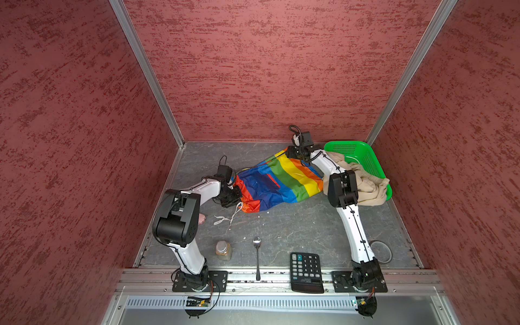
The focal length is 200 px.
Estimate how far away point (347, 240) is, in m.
0.867
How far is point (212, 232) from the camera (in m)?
0.879
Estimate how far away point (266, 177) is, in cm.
105.6
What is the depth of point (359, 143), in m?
1.114
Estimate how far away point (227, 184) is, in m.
0.775
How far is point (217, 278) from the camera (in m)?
0.758
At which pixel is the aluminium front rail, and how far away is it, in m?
(415, 281), 0.773 m
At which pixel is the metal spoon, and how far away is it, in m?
(257, 241), 0.842 m
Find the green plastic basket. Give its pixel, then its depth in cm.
(360, 152), 109.7 cm
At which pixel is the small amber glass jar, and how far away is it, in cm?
(224, 250), 72.4 cm
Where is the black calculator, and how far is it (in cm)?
(306, 273), 75.6 cm
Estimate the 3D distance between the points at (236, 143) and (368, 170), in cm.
78.5
